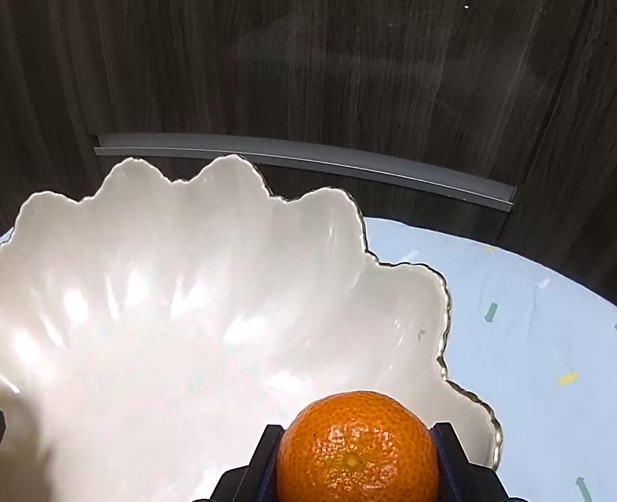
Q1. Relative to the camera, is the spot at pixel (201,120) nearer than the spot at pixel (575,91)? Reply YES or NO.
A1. NO

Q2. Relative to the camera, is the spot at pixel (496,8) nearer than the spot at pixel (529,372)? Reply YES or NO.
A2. NO

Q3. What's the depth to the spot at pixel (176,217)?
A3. 21.1 cm

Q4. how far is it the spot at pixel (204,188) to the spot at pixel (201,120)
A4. 30.5 cm

